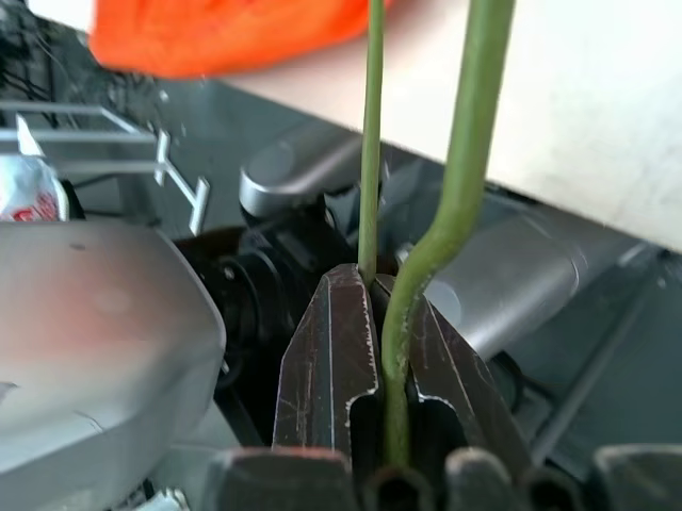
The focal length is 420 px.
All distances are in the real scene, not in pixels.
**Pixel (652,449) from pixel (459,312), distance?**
Around 28.2 cm, point to point.

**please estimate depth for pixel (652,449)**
5.1 cm, roughly.

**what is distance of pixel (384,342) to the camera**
Maybe 6.3 cm.

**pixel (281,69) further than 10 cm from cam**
yes

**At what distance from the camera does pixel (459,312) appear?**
Around 32.6 cm.

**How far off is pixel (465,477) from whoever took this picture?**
Depth: 5.3 cm.

